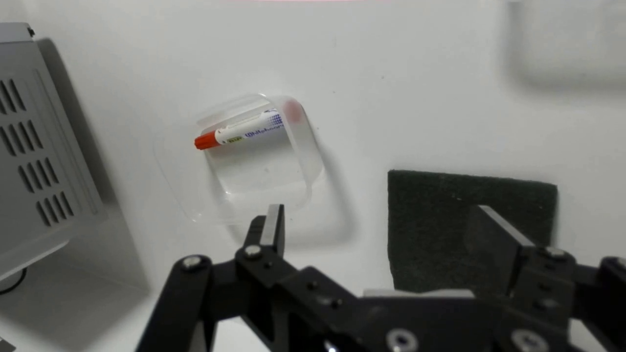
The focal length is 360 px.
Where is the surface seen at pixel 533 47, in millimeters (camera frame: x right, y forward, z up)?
(141, 231, 84)

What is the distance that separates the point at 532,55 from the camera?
23.3 centimetres

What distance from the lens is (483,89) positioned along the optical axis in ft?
0.833

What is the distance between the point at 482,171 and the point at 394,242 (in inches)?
3.79

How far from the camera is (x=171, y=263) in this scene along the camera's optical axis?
54.2 cm

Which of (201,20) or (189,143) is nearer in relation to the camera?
(201,20)

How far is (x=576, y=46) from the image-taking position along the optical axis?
0.221 metres

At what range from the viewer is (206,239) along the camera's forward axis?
18.77 inches

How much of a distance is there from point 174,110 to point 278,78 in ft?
0.482

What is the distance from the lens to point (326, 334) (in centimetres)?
8.2

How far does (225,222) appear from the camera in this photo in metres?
0.444

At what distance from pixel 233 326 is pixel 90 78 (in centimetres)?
38.2

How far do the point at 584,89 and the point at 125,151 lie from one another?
19.48 inches

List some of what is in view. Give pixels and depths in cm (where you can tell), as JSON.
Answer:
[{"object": "red-capped marker", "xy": [244, 131], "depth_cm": 34.4}, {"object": "see-through tub", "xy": [303, 146]}]

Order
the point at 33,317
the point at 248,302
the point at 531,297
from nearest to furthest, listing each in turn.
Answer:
the point at 531,297, the point at 248,302, the point at 33,317

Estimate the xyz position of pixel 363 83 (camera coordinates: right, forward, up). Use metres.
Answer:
(0.039, 0.291, 0.076)

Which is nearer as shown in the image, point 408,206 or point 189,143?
point 408,206

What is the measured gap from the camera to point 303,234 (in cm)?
39.1
